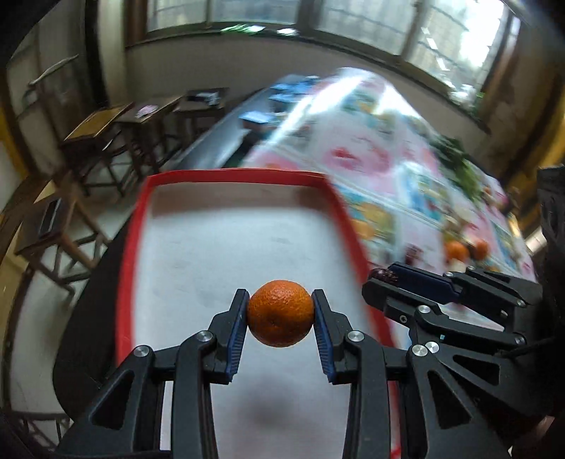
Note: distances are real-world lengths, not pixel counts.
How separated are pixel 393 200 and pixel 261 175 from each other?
20.1 cm

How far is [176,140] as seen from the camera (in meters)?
1.32

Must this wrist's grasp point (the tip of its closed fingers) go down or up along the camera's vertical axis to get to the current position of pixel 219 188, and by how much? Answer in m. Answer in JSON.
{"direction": "up", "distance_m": 0.092}

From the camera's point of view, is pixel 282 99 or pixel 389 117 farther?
pixel 389 117

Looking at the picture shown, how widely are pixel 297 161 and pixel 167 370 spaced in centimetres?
27.9

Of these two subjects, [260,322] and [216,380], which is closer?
[216,380]

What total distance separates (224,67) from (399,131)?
1.22 m

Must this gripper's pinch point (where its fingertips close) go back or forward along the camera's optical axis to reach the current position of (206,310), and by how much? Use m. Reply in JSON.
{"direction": "forward", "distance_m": 0.033}

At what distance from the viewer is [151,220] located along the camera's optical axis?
0.632 ft

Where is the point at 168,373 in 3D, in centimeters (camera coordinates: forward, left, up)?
(6.2, 4.2, -5.0)

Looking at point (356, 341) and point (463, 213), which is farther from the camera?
point (463, 213)

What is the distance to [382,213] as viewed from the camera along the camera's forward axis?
27.4 cm

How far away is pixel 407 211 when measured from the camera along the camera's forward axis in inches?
11.30

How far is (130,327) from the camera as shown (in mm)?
127

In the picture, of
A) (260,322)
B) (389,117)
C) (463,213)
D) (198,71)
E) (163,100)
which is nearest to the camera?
(260,322)

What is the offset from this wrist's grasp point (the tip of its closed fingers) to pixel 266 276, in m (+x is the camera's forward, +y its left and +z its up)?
(0.060, 0.012, 0.001)

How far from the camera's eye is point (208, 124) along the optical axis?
1.38m

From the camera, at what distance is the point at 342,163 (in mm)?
308

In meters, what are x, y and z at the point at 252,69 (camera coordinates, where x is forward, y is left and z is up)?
(1.035, 0.170, 1.038)

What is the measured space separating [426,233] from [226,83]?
1.43 metres

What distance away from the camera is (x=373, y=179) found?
0.31 meters

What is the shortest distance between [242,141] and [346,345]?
308 mm

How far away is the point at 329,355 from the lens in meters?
0.07

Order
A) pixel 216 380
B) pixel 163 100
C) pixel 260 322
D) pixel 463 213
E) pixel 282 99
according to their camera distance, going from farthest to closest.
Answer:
pixel 163 100 → pixel 282 99 → pixel 463 213 → pixel 260 322 → pixel 216 380

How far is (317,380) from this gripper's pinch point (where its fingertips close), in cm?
8.6

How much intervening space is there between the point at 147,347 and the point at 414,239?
309 millimetres

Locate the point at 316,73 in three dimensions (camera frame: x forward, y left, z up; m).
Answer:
(0.993, -0.213, 0.963)
